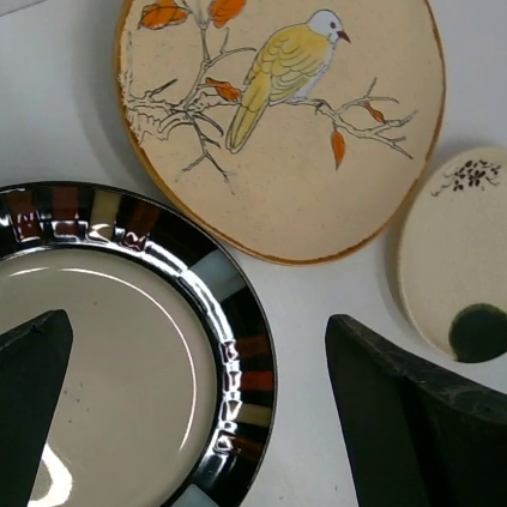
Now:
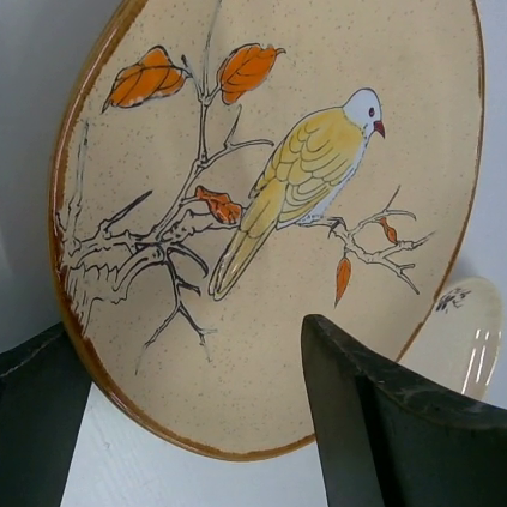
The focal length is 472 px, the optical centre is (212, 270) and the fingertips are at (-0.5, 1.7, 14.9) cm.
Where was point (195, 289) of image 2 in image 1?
[215, 143]
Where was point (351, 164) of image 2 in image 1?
[323, 62]
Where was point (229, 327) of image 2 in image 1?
[246, 173]
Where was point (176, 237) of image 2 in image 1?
[197, 109]
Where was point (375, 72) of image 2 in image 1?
out of view
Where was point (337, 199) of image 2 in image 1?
[316, 86]
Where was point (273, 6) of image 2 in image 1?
out of view
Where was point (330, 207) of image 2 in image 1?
[311, 92]
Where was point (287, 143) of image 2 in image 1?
[265, 48]
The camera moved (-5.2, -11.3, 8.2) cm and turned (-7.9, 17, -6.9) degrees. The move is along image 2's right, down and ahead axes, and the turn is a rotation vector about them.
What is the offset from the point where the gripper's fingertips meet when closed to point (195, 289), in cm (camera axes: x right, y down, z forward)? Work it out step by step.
Match in image 1: (215, 143)
Lens distortion: small
Without the rotation = (215, 143) rotated by (7.9, -17, 6.9) degrees = (89, 56)
Parallax in y = 56 − 289 = -233 px
Pixels from centre = 56 − 270 = -214 px
Depth = (focal length × move down − pixels from centre × move ahead) / parallax = (472 × (-11.3) − (-214) × 8.2) / (-233) = (-5333.6 − (-1754.8)) / (-233) = -3578.8 / (-233) = 15.4 cm
Right of the camera = (x − centre x) × depth / focal length = (195 − 212) × 15.4 / 472 = -0.6 cm
Down from the camera = (y − centre y) × depth / focal length = (289 − 270) × 15.4 / 472 = 0.6 cm
From the fingertips = (right, down, depth) − fingertips = (-0.6, 0.6, 15.4) − (-0.5, 1.7, 14.9) = (-0.1, -1.1, 0.5) cm
Is that point where the fingertips would close? maybe
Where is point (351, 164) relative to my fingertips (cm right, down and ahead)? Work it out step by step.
Match in image 1: (323, 62)
Lens distortion: small
Without the rotation = (323, 62) rotated by (7.9, -17, 6.9) degrees = (213, -5)
Parallax in y = -5 − 164 = -169 px
Pixels from centre = -5 − 270 = -275 px
Depth = (focal length × move down − pixels from centre × move ahead) / parallax = (472 × (-11.3) − (-275) × 8.2) / (-169) = (-5333.6 − (-2255)) / (-169) = -3078.6 / (-169) = 18.2 cm
Right of the camera = (x − centre x) × depth / focal length = (351 − 212) × 18.2 / 472 = 5.4 cm
Down from the camera = (y − centre y) × depth / focal length = (164 − 270) × 18.2 / 472 = -4.1 cm
From the fingertips = (right, down, depth) − fingertips = (5.4, -4.1, 18.2) − (-0.5, 1.7, 14.9) = (5.9, -5.8, 3.3) cm
Is that point where the fingertips would close? no
